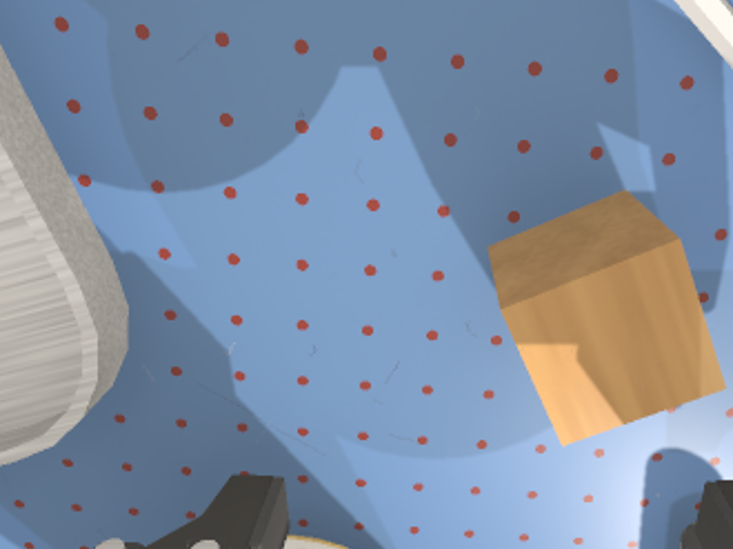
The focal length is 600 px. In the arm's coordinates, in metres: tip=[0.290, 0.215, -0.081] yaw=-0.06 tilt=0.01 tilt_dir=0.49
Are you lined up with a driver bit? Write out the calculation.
Driver bit: pixel (700, 1)
Where the gripper would land: (487, 454)
Error right in the image ≈ 0.030 m
Error up in the image ≈ 0.089 m
Image right, in the arm's axes = (cos(yaw), sin(yaw)) = (cos(-0.06), sin(-0.06)) = (0.998, -0.060)
Image up, in the arm's axes = (-sin(yaw), cos(yaw)) = (0.060, 0.998)
Move = error right * image right + error up * image up = 0.030 * (0.998, -0.060) + 0.089 * (0.060, 0.998) = (0.035, 0.087) m
Goal = tip + move = (0.290, 0.215) + (0.035, 0.087) = (0.325, 0.302) m
Distance to move = sqrt(0.035^2 + 0.087^2) = 0.094 m
Lined up (within 0.02 m)? 0.094 >= 0.02, so no
